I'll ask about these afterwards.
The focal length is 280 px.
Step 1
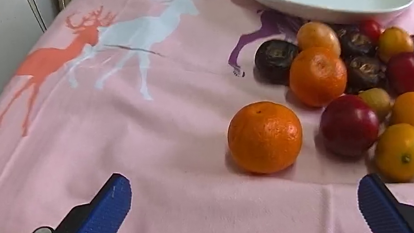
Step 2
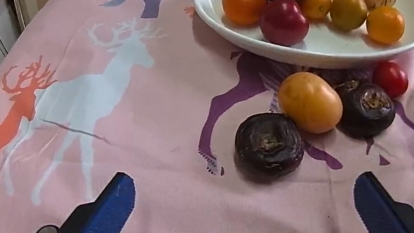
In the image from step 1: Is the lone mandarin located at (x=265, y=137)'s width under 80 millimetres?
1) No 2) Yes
2) Yes
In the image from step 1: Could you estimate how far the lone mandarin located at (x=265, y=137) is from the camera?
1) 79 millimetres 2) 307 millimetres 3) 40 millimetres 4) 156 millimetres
4) 156 millimetres
